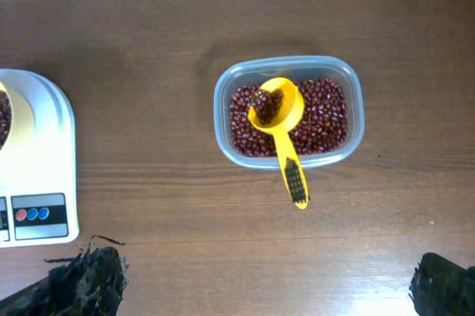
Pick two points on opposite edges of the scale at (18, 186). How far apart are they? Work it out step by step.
Actual size ≈ 21.8 cm
Edge pixels: (25, 70), (25, 245)
Size in the image = 245 − 70 = 175 px
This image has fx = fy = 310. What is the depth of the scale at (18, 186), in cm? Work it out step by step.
Depth = focal length × actual size ÷ size in the image = 310 × 21.8 ÷ 175 = 38.6 cm
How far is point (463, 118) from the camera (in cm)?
40.2
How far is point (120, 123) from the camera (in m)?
0.409
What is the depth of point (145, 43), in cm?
42.2
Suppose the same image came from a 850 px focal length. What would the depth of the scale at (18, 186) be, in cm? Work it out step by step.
Depth = focal length × actual size ÷ size in the image = 850 × 21.8 ÷ 175 = 105.9 cm
